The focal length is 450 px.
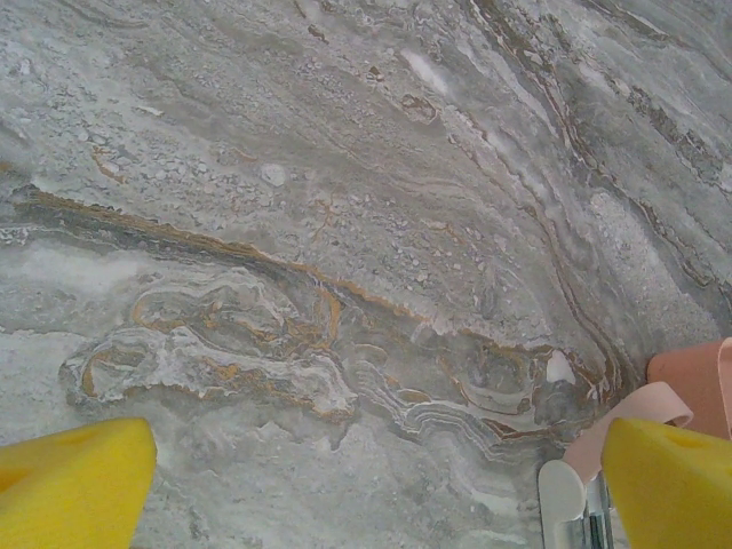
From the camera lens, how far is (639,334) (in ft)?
0.921

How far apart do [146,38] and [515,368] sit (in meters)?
0.226

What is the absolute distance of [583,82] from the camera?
0.317 metres

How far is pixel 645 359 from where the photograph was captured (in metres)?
0.278

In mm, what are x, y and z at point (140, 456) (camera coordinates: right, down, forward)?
(-46, 36, 89)

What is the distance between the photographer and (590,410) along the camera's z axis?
0.809 ft

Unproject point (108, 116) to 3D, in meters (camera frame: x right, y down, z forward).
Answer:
(-0.100, -0.061, 0.169)

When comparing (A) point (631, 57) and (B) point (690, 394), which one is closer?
(B) point (690, 394)

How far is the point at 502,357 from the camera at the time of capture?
0.746 feet

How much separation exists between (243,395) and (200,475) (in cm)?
3.0

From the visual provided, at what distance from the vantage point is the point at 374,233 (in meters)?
0.210

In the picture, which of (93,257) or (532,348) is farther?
(532,348)

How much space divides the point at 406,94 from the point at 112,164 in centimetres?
14.7

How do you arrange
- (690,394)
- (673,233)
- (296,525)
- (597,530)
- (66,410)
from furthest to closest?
1. (673,233)
2. (690,394)
3. (597,530)
4. (296,525)
5. (66,410)

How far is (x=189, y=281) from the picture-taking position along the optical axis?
0.553ft

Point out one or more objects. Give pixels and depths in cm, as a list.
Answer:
- pink sandal (692, 379): 24.1 cm

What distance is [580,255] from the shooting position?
272 mm

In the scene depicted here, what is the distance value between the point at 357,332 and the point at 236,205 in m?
0.073
